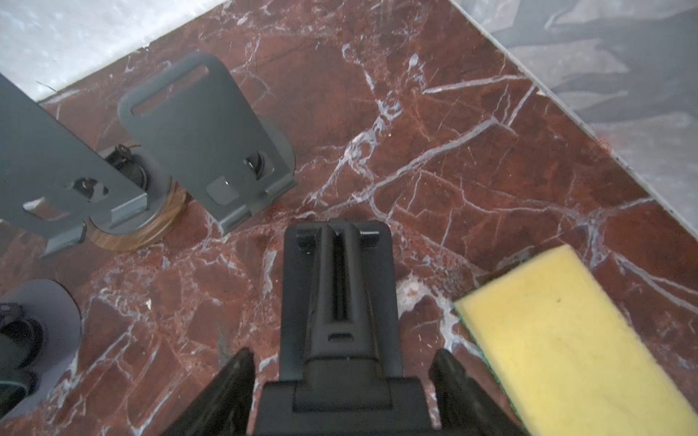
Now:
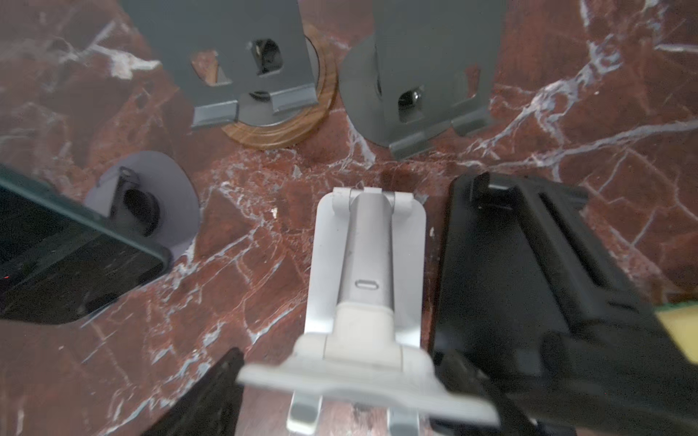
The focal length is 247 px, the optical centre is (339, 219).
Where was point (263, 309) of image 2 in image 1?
[144, 401]
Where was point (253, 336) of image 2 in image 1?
[137, 431]
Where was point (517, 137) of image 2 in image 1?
[338, 184]
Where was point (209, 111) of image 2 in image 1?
[58, 239]
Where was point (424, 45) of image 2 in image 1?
[201, 152]
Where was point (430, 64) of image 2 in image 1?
[216, 162]
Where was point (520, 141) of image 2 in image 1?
[341, 186]
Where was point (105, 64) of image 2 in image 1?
out of view
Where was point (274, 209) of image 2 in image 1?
[148, 301]
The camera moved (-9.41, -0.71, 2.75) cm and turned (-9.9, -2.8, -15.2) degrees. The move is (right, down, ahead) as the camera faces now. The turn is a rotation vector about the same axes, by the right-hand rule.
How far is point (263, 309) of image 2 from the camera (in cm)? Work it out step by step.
Same point in image 1: (144, 401)
Lens distortion: small, but non-square pixels can throw off triangulation
Estimated depth ≈ 15.7 cm
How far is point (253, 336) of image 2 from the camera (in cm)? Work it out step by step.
Same point in image 1: (137, 431)
Lens distortion: small, but non-square pixels can throw off triangulation
Estimated depth ≈ 15.5 cm
